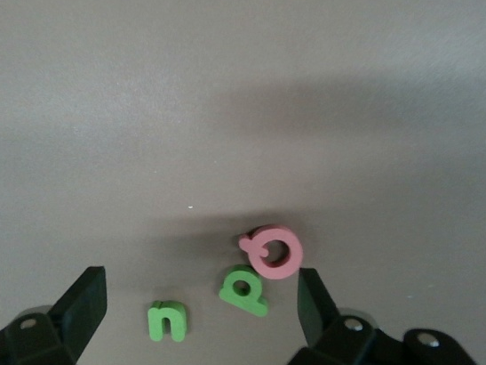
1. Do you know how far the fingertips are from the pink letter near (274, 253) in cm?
6.7
